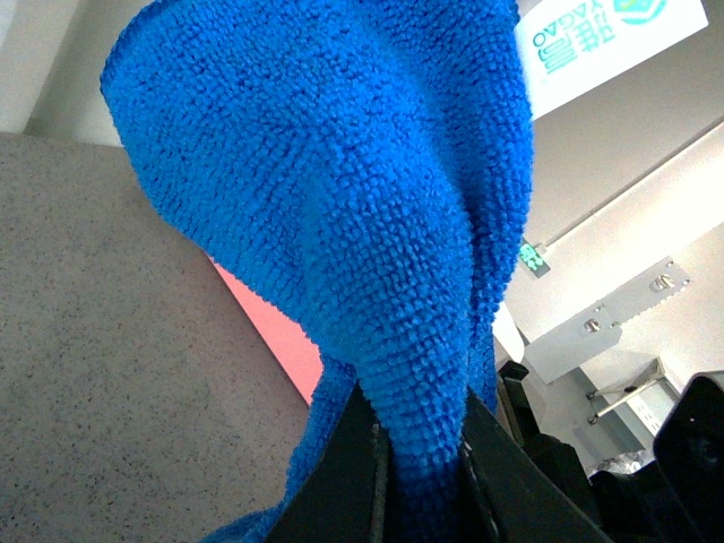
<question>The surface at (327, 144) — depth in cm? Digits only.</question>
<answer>8.0</answer>
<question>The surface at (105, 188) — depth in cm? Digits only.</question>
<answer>49.2</answer>
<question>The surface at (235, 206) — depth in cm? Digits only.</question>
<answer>9.0</answer>
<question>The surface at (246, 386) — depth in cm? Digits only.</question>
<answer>44.9</answer>
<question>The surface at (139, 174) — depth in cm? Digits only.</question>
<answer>10.0</answer>
